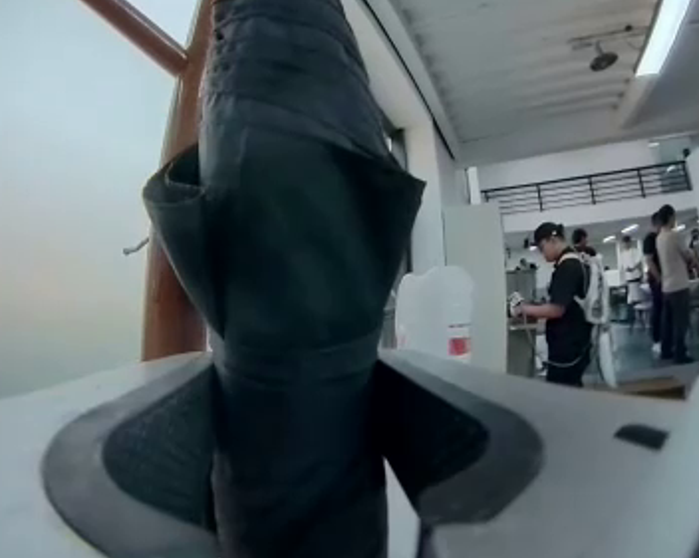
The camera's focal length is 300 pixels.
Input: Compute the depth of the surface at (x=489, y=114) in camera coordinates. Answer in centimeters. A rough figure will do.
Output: about 259 cm
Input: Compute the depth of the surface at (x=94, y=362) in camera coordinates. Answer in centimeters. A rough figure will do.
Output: about 57 cm
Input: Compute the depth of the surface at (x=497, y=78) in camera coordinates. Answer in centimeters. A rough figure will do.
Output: about 203 cm
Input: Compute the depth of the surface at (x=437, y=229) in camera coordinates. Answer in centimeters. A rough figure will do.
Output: about 225 cm
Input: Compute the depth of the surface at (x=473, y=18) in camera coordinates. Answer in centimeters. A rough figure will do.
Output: about 142 cm
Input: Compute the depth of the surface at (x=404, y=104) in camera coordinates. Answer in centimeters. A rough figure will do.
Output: about 198 cm
